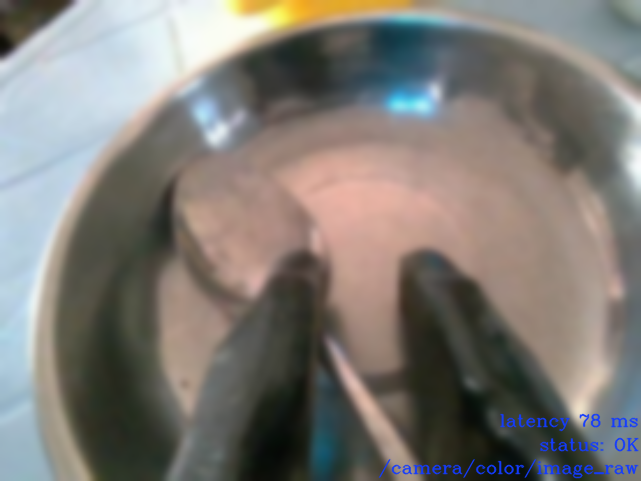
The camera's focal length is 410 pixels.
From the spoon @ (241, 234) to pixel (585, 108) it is 10.8 cm.
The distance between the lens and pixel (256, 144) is 15.0 cm.
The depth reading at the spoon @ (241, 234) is 12.5 cm.
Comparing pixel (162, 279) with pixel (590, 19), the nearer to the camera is pixel (162, 279).
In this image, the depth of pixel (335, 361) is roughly 9.3 cm.
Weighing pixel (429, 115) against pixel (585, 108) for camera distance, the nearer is pixel (585, 108).
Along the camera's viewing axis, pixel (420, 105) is 14.6 cm out.
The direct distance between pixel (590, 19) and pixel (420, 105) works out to 10.2 cm.
